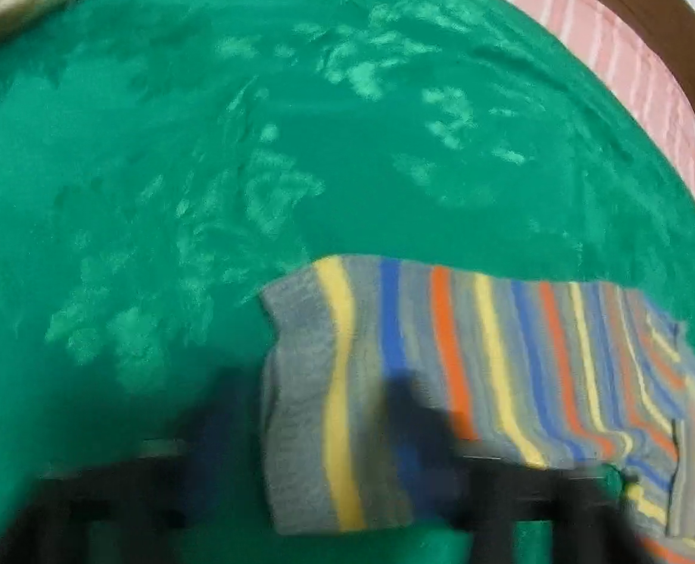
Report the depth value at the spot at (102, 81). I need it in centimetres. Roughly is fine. 14 cm
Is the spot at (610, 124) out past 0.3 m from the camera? yes
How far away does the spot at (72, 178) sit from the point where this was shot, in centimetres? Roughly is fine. 11 cm
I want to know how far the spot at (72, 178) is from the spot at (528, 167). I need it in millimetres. 270 mm
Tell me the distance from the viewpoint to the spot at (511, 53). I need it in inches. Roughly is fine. 14 in
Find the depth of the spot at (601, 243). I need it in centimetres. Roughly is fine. 24 cm
